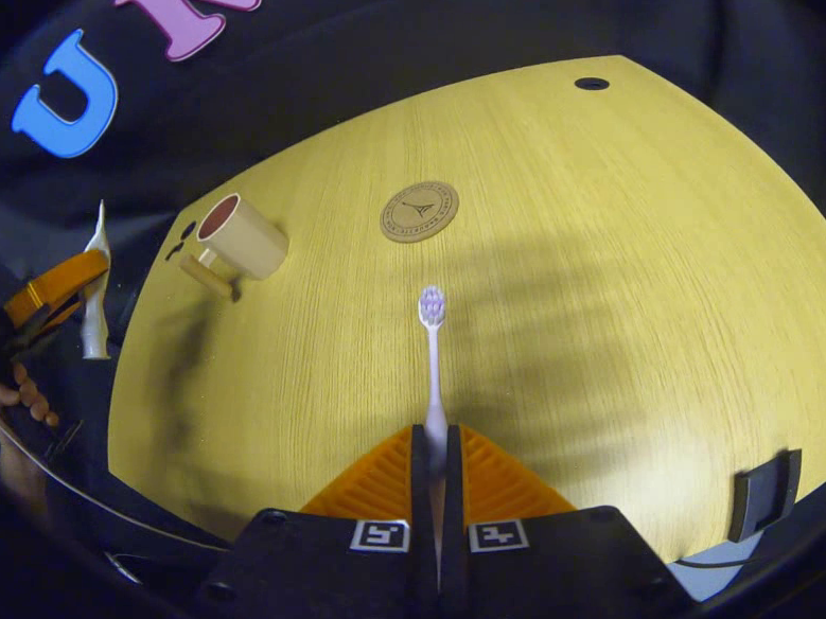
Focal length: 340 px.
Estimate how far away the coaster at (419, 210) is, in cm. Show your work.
Actual size ~ 9.8 cm
Edge pixels: (382, 230), (456, 193)
Size in the image = sqrt((456 - 382)**2 + (230 - 193)**2) = 83 px
Depth = focal length * actual size / size in the image = 340 * 9.8 / 83 = 40.1 cm
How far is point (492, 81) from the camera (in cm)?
49.2
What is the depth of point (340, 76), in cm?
47.5
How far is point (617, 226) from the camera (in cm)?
27.1
